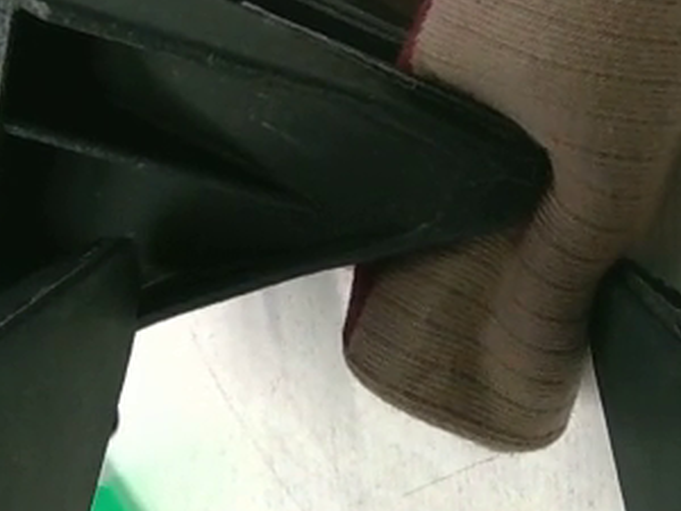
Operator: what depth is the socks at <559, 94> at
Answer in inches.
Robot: It's roughly 4.7 inches from the lens.
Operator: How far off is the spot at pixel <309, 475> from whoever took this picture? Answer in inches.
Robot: Somewhere near 11.3 inches.
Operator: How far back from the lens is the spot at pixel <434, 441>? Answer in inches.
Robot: The spot at pixel <434, 441> sits about 8.6 inches away.
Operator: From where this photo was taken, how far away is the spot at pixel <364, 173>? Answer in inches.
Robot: It's 5.2 inches away.
